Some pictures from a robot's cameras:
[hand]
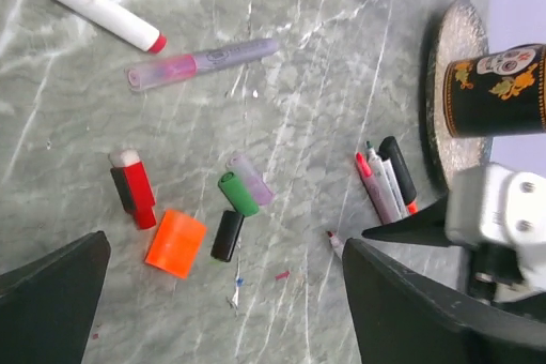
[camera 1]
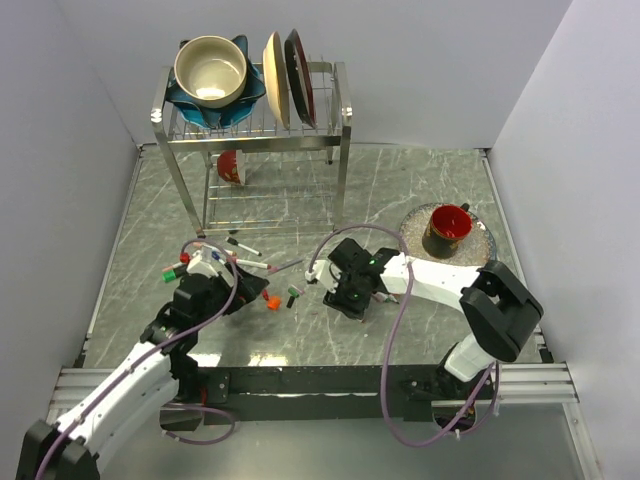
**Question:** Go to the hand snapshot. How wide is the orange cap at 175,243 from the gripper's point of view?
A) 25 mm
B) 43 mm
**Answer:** A

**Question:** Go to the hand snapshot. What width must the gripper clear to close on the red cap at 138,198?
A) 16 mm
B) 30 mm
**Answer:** A

